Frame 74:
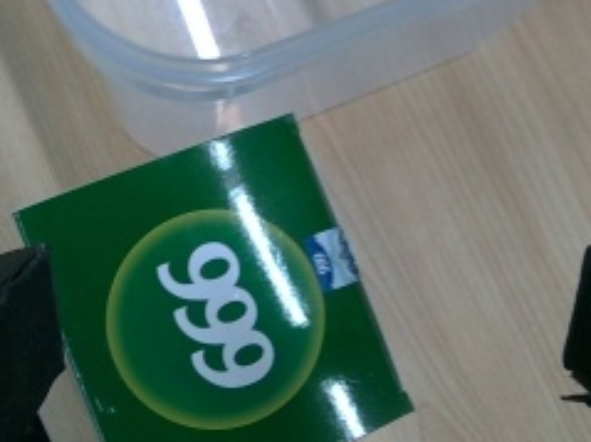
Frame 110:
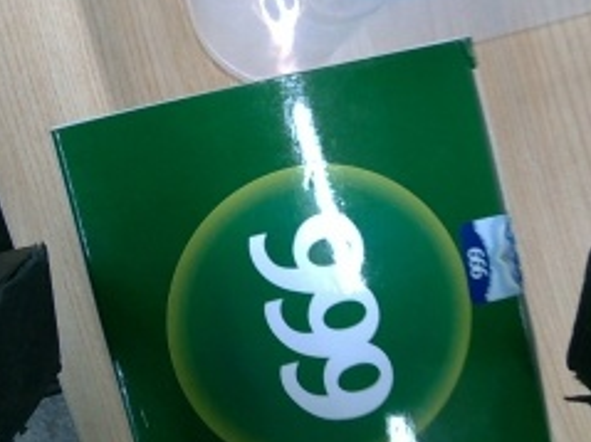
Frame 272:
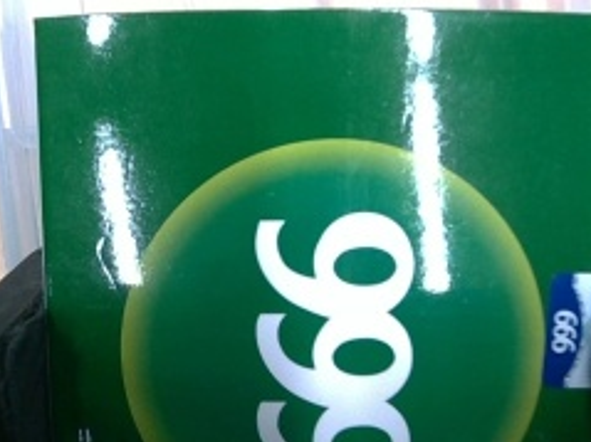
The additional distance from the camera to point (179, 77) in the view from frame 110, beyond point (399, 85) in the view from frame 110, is 72mm.
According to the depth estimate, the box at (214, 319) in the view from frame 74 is 132mm from the camera.
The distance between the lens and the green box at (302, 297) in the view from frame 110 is 94mm.
